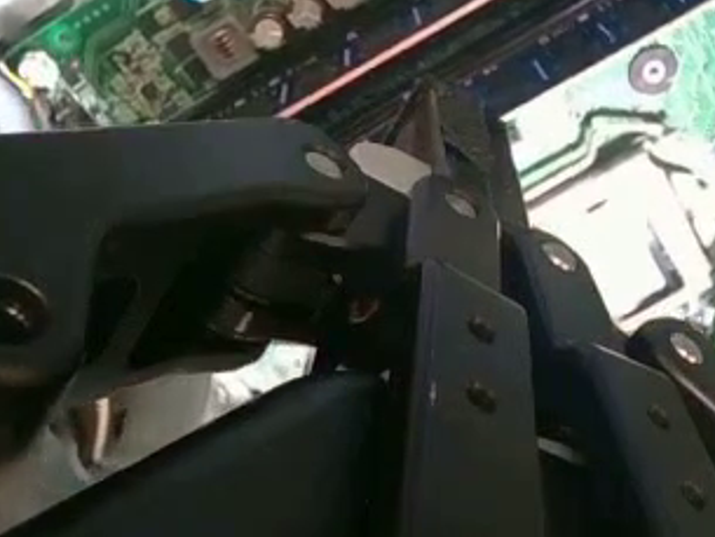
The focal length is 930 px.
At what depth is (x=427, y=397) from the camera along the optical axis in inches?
3.13

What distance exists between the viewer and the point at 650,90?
212 millimetres

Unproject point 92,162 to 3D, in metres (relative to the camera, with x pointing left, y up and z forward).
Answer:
(0.025, 0.010, 0.089)

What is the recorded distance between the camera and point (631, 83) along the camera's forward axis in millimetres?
211

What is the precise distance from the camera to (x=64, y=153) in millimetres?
89

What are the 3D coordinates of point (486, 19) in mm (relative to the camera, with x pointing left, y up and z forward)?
(-28, 54, 194)

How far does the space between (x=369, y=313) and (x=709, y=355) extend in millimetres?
44

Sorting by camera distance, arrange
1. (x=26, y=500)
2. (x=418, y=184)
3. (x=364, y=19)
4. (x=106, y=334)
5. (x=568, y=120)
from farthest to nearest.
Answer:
(x=568, y=120) > (x=364, y=19) > (x=418, y=184) > (x=106, y=334) > (x=26, y=500)

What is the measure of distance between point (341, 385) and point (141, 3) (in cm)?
13.8

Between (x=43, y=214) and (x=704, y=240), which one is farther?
(x=704, y=240)

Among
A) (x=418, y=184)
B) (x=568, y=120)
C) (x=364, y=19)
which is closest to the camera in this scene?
(x=418, y=184)

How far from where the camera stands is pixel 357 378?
0.090 metres

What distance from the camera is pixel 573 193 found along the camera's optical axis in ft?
0.729

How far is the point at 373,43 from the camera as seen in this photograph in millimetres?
179

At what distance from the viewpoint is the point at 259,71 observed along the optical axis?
0.657ft

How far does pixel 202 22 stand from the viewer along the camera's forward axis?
200 millimetres

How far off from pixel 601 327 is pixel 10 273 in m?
0.068

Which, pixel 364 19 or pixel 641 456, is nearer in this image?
pixel 641 456

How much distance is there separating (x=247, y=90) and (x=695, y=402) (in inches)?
4.95

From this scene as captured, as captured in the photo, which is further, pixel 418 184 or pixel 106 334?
pixel 418 184

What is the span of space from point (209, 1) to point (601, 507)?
147 millimetres

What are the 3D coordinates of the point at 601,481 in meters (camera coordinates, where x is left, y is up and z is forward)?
(-0.023, -0.020, 0.087)

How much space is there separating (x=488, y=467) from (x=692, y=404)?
4.3 cm
